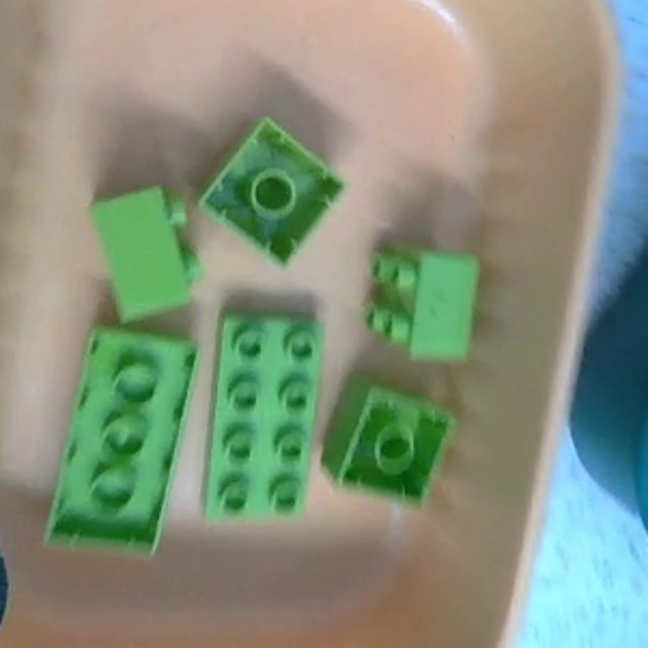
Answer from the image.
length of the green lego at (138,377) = 62 mm
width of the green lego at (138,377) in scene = 30 mm
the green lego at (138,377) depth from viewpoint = 247 mm
